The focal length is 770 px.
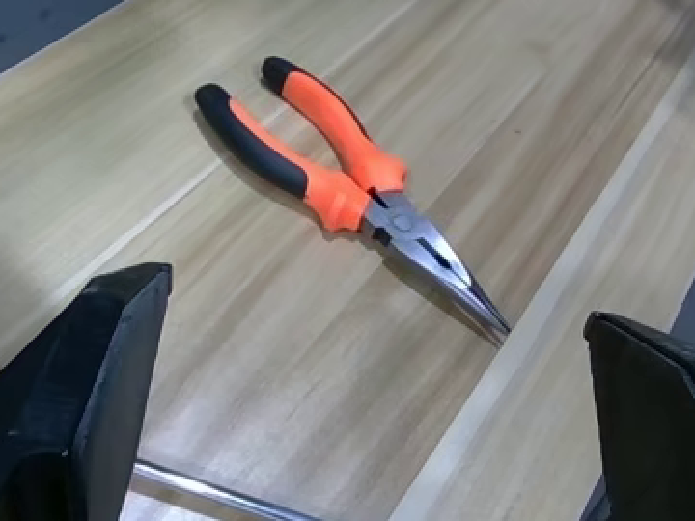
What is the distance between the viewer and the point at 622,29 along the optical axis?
0.41 meters

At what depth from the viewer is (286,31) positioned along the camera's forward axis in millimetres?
376

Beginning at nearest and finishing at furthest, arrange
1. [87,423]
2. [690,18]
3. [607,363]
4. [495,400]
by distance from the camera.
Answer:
[87,423]
[607,363]
[495,400]
[690,18]

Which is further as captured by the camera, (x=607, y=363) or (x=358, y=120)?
(x=358, y=120)

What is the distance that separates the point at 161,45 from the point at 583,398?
0.25m

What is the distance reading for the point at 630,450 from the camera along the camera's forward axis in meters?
0.10

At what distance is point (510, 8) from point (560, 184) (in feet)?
0.41

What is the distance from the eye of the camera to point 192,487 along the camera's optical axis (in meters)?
0.23

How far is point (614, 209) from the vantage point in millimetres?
330

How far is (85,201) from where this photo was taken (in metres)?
0.30

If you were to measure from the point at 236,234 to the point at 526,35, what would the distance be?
199 millimetres

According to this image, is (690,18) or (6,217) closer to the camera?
(6,217)

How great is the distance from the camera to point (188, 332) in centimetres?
27.0

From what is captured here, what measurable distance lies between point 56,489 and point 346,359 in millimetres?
194

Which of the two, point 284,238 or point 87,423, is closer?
point 87,423

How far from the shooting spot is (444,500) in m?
0.24

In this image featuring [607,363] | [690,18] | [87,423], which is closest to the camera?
[87,423]

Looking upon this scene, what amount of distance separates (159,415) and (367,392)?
7.1cm

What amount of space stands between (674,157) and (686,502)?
0.977 ft

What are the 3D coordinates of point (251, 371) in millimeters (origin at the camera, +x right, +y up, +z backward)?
(-34, -39, -263)

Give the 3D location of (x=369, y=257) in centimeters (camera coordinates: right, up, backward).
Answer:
(0.8, 0.1, -29.9)

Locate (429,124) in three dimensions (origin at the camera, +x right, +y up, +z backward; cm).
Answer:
(3.7, 6.2, -34.9)

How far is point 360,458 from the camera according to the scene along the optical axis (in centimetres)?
24.8
